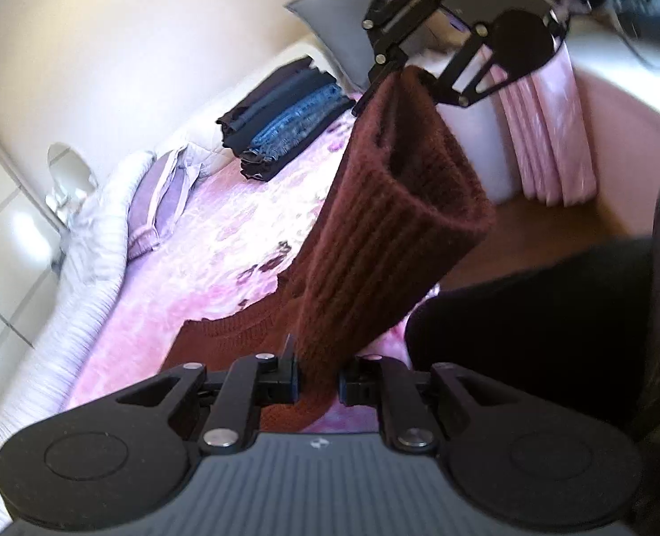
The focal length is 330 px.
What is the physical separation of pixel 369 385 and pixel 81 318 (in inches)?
38.31

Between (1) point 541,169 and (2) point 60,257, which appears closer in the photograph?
(1) point 541,169

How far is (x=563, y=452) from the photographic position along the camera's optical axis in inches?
1.85

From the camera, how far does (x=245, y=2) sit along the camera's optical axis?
3.168 ft

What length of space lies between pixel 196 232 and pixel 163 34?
39.19 inches

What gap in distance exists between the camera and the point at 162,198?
3.468 feet

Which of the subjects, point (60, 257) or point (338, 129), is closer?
point (338, 129)

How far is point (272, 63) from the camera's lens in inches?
40.75

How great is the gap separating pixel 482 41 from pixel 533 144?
0.70 metres

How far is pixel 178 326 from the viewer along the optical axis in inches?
21.25

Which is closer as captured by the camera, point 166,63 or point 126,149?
point 166,63

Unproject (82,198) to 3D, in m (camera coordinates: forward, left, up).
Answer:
(1.576, 1.512, 0.421)

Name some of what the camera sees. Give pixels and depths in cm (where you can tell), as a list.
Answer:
- brown knit sweater (397, 227)
- pink bedspread (200, 254): 71.7 cm

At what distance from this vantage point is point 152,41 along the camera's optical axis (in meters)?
1.05

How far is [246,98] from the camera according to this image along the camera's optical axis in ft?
2.43

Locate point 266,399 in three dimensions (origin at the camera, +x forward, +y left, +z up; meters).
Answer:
(0.096, 0.019, -0.041)

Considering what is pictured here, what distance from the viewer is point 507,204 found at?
3.287ft

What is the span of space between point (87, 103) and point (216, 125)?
0.87 meters
